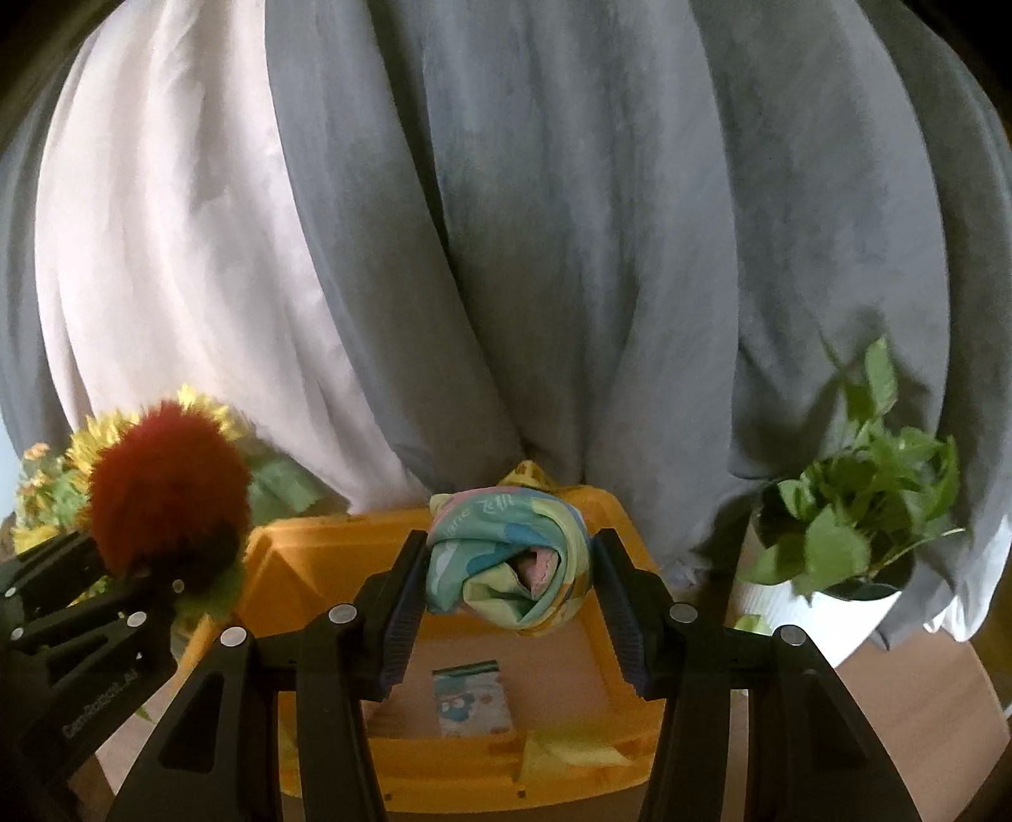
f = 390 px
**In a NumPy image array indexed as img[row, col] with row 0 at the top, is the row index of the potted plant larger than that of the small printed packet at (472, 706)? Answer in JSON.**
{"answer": "no"}

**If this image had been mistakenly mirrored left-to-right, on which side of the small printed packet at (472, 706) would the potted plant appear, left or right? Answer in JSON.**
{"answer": "left"}

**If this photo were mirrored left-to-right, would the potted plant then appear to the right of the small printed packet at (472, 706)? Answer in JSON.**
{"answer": "no"}

